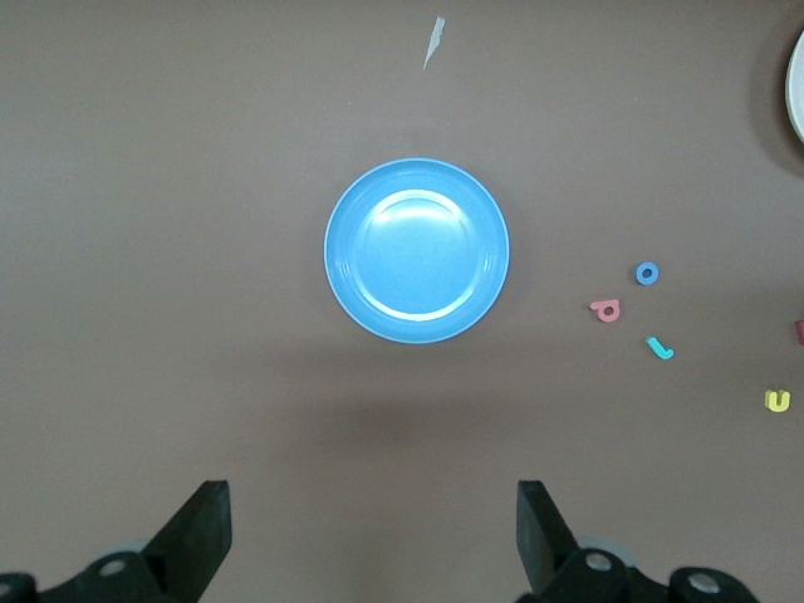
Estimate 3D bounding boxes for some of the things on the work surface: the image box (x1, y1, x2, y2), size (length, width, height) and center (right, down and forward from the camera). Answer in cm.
blue plate: [324, 158, 509, 344], [19.3, 19.2, 1.9], [1.6, -5.3, 53.4] cm

